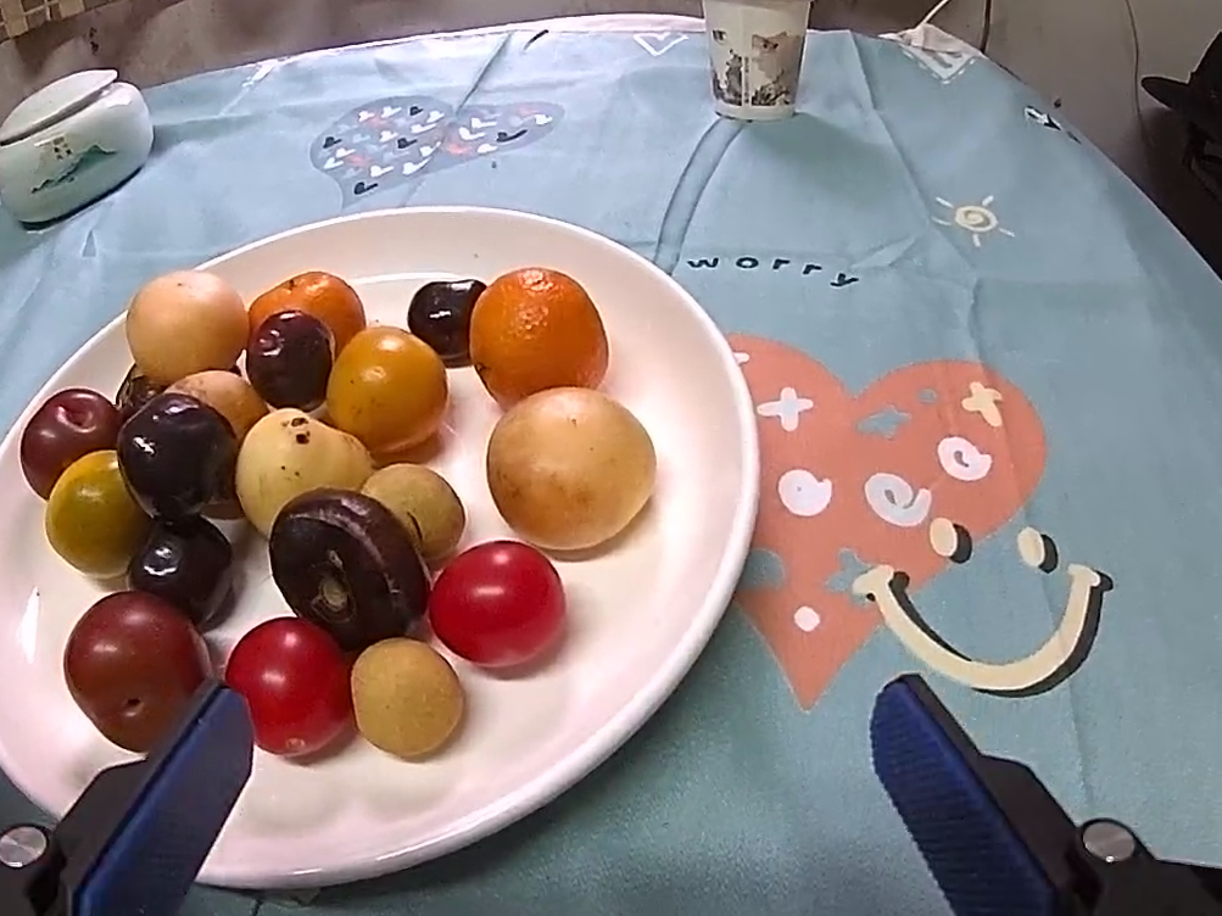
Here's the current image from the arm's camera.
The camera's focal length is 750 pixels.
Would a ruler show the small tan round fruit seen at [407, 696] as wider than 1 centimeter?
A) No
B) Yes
B)

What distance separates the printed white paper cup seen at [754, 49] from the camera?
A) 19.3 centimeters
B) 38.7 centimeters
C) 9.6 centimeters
B)

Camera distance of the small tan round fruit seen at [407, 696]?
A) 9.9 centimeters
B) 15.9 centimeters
B)

